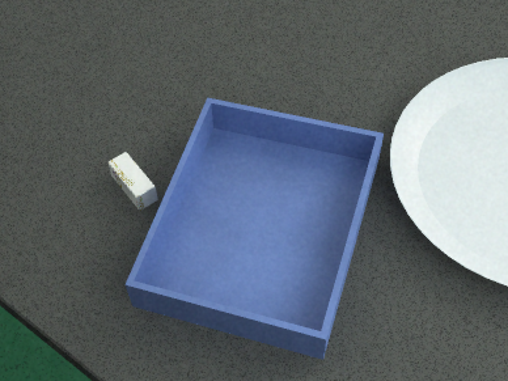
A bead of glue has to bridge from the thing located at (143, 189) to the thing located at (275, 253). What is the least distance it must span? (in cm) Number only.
1.7
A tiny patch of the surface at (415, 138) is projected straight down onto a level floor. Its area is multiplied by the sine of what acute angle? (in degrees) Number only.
65
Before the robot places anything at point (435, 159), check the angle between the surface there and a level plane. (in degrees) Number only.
0
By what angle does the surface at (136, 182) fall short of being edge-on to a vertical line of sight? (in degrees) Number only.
89
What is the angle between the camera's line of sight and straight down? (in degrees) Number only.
35
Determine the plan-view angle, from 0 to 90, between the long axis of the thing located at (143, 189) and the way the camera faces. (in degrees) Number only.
35
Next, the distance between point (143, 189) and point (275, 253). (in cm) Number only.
13.0
